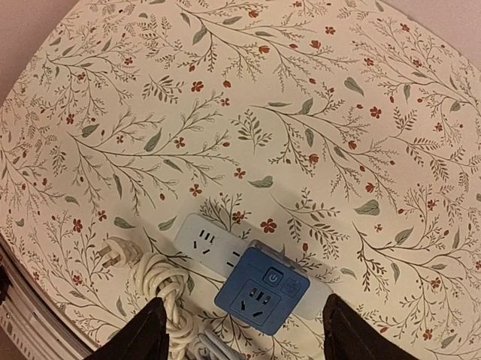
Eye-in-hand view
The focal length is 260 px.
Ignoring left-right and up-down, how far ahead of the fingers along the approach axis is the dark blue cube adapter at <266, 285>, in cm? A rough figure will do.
7 centimetres
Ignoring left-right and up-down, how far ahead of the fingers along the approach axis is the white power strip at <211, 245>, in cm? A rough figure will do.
14 centimetres
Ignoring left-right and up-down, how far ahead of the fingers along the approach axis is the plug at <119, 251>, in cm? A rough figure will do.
13 centimetres
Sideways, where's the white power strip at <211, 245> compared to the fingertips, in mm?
Left 31 millimetres
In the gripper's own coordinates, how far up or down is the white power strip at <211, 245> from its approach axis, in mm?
Down 83 millimetres
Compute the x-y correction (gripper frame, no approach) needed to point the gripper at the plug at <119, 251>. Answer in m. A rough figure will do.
Left 0.13 metres, down 0.09 metres
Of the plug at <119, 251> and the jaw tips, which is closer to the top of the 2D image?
The plug at <119, 251>
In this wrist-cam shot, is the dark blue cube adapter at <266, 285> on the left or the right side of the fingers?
Right
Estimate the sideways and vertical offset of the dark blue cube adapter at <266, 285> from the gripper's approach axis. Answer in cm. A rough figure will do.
Right 2 centimetres, down 7 centimetres
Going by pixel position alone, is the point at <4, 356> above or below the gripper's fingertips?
Below
